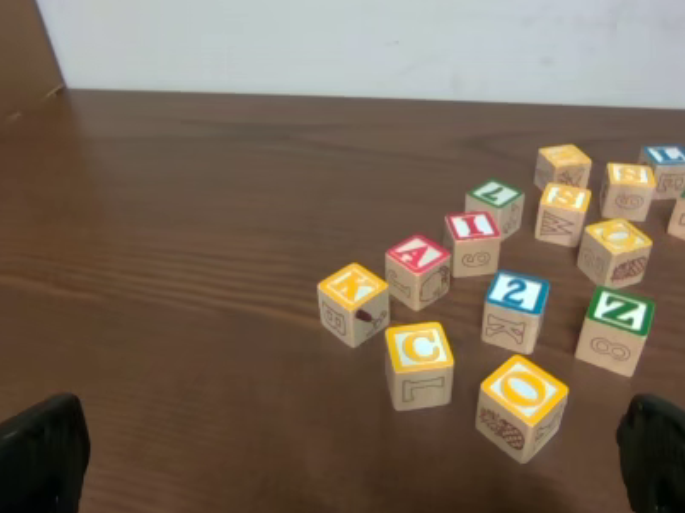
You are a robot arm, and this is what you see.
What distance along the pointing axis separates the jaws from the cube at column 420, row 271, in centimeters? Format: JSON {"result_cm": 20.8}
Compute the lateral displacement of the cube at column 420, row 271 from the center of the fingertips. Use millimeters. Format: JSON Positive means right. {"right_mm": 42}
